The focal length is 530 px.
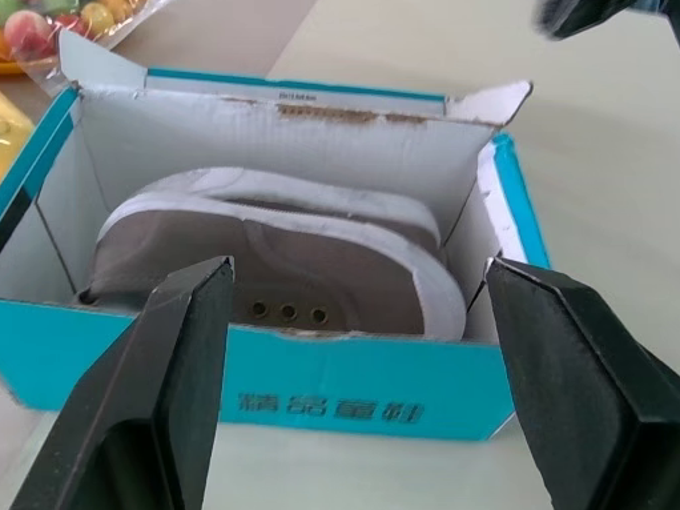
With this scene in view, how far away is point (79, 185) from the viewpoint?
0.245m

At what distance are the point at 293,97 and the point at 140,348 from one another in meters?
0.248

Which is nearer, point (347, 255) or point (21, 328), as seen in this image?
point (21, 328)

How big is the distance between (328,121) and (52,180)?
0.411ft

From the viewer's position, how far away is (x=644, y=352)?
68 millimetres

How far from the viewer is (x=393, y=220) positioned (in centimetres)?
24.8

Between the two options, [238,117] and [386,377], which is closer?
[386,377]

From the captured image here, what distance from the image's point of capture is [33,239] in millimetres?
205

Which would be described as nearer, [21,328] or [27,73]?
[21,328]

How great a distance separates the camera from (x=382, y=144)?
0.252 metres

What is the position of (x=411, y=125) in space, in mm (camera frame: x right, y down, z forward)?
(34, -61, 247)

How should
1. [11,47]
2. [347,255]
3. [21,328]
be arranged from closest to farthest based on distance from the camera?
[21,328] → [347,255] → [11,47]

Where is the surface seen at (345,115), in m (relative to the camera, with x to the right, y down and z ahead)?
(0.002, -0.066, 0.244)

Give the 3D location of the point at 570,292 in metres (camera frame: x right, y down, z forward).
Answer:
(0.035, 0.006, 0.080)

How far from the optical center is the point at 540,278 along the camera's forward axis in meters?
0.086

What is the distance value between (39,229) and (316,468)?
15.2 centimetres

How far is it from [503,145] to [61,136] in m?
0.201

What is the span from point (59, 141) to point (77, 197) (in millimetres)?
30

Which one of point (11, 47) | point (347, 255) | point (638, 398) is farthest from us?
point (11, 47)

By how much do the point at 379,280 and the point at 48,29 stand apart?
0.304 m

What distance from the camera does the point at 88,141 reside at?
9.85 inches

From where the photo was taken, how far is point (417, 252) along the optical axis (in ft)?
0.750

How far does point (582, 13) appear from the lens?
16.8cm
